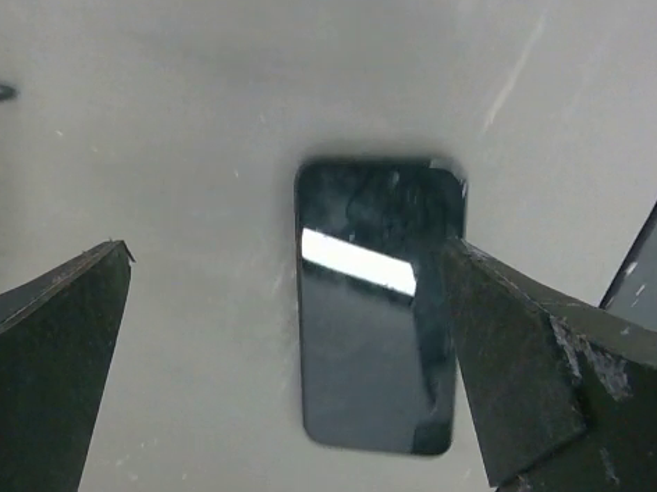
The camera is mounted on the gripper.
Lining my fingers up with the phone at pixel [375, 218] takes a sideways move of 4.0 centimeters to the right.
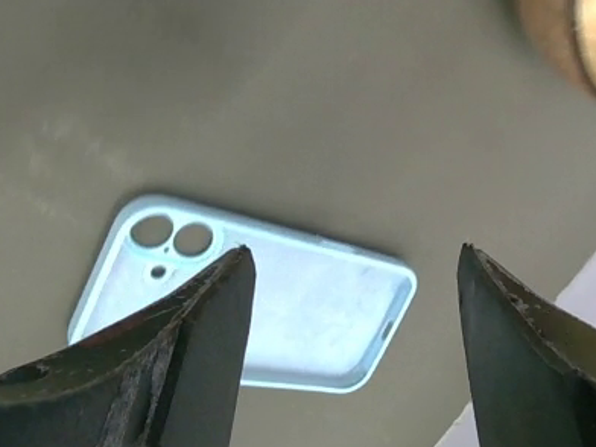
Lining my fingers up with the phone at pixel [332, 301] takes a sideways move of 1.5 centimeters to the left.
